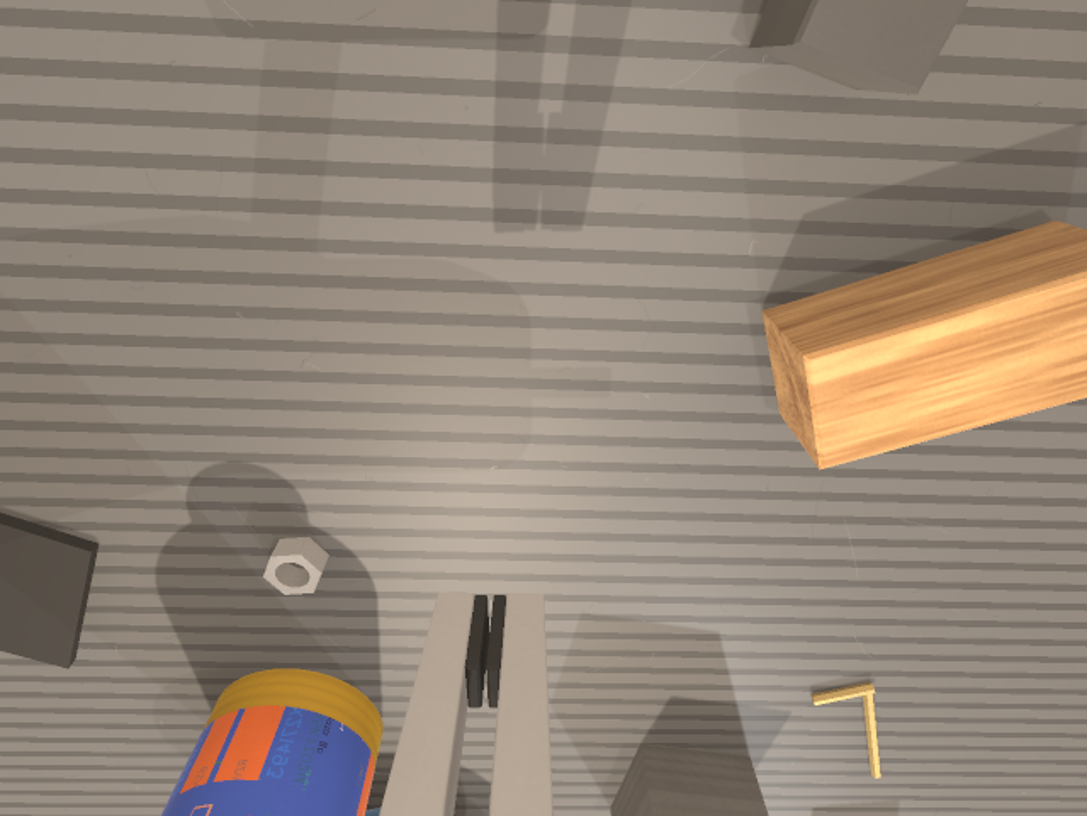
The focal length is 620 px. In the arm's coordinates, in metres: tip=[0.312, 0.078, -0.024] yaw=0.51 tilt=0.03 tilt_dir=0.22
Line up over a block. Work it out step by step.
Block: at (934, 345)
Where the gripper would land: (505, 422)
Gap right in the picture ≈ 0.096 m
Gap up in the picture ≈ 0.037 m
Picture right, in the arm's axes = (cos(yaw), sin(yaw)) = (cos(0.51), sin(0.51)) = (0.873, 0.488)
Picture up, in the arm's axes = (-sin(yaw), cos(yaw)) = (-0.488, 0.873)
Move = gap right * picture right + gap up * picture up = 0.096 * (0.873, 0.488) + 0.037 * (-0.488, 0.873) = (0.066, 0.079) m
Target = tip + move = (0.312, 0.078) + (0.066, 0.079) = (0.378, 0.157) m
Length of the move = sqrt(0.066^2 + 0.079^2) = 0.103 m
Already lined up (within 0.02 m)? 0.103 >= 0.02, so no
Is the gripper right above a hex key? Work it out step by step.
Hex key: at (868, 716)
Where the gripper would land: (505, 422)
Gap right in the picture ≈ 0.139 m
Gap up in the picture ≈ -0.130 m
Picture right, in the arm's axes = (cos(yaw), sin(yaw)) = (cos(0.51), sin(0.51)) = (0.873, 0.488)
Picture up, in the arm's axes = (-sin(yaw), cos(yaw)) = (-0.488, 0.873)
Move = gap right * picture right + gap up * picture up = 0.139 * (0.873, 0.488) + (-0.130) * (-0.488, 0.873) = (0.185, -0.046) m
Target = tip + move = (0.312, 0.078) + (0.185, -0.046) = (0.497, 0.032) m
Length of the move = sqrt(0.185^2 + (-0.046)^2) = 0.191 m
Lined up (within 0.02 m)? 0.191 >= 0.02, so no
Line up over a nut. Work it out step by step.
Nut: at (291, 573)
Where the gripper would land: (505, 422)
Gap right in the picture ≈ -0.070 m
Gap up in the picture ≈ -0.055 m
Picture right, in the arm's axes = (cos(yaw), sin(yaw)) = (cos(0.51), sin(0.51)) = (0.873, 0.488)
Picture up, in the arm's axes = (-sin(yaw), cos(yaw)) = (-0.488, 0.873)
Move = gap right * picture right + gap up * picture up = -0.070 * (0.873, 0.488) + (-0.055) * (-0.488, 0.873) = (-0.034, -0.082) m
Target = tip + move = (0.312, 0.078) + (-0.034, -0.082) = (0.278, -0.004) m
Length of the move = sqrt((-0.034)^2 + (-0.082)^2) = 0.089 m
Already lined up (within 0.02 m)? 0.089 >= 0.02, so no
